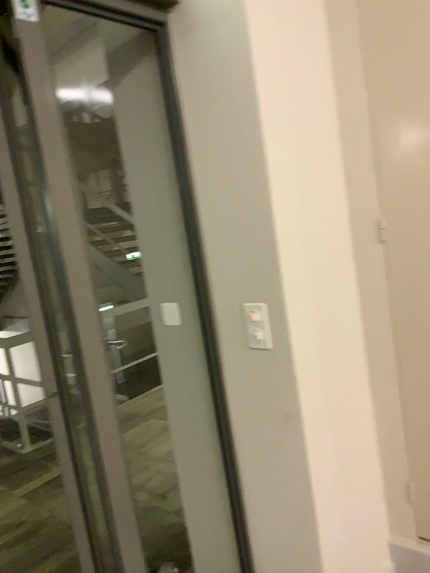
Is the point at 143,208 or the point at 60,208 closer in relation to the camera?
the point at 60,208

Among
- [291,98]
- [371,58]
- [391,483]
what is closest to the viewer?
[291,98]

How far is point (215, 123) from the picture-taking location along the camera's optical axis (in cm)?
142

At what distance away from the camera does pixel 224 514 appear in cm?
174

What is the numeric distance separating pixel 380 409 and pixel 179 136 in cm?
118

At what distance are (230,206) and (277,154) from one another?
218 millimetres

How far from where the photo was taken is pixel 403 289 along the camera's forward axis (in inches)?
62.8

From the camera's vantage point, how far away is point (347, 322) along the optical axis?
1565 millimetres

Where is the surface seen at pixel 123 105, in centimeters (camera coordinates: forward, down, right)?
(167, -62, -32)

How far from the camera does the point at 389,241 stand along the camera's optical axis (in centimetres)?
160

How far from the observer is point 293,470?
147 centimetres

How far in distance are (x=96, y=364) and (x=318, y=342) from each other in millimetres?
642

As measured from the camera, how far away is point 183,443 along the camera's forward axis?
5.90 feet

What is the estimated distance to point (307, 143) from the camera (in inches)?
55.3

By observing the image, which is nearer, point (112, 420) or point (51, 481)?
point (112, 420)

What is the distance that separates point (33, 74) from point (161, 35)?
536 millimetres

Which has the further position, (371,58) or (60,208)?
(371,58)

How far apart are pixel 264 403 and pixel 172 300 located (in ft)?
1.59

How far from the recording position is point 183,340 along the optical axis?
1712mm

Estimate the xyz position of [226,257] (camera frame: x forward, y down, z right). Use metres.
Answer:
(1.49, -0.07, 0.04)

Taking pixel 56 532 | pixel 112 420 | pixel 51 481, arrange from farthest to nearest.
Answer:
pixel 51 481 > pixel 56 532 > pixel 112 420

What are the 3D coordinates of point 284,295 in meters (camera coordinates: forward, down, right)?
(1.35, 0.04, 0.20)

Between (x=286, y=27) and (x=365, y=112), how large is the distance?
0.41 meters
